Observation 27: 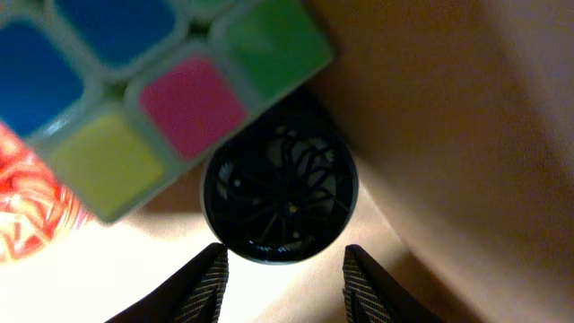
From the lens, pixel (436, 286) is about 14.2 cm away.
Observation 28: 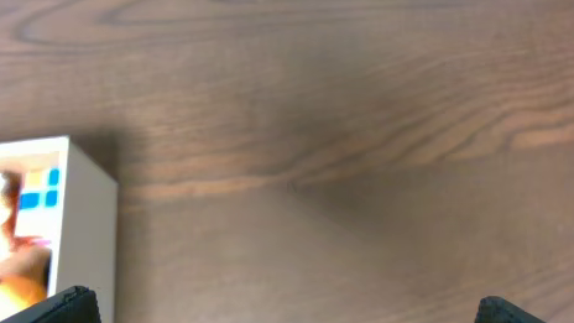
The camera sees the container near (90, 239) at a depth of 32.0 cm.
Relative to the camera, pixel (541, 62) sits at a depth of 45.1 cm.
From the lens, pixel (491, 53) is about 45.7 cm away.
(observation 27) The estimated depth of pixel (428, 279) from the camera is 14.1 cm.
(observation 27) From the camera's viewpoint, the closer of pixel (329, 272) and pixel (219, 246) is pixel (219, 246).
